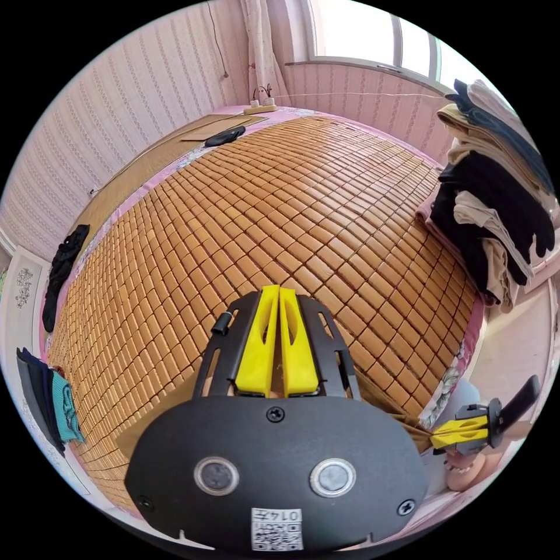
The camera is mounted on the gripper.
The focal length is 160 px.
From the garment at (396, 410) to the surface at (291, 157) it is 61 cm.
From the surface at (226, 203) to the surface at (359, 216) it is 28 cm.
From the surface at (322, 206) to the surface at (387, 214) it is 14 cm.
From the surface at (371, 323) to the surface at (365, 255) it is 11 cm.
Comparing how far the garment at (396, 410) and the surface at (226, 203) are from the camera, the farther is the surface at (226, 203).
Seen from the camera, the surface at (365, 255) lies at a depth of 25 cm.
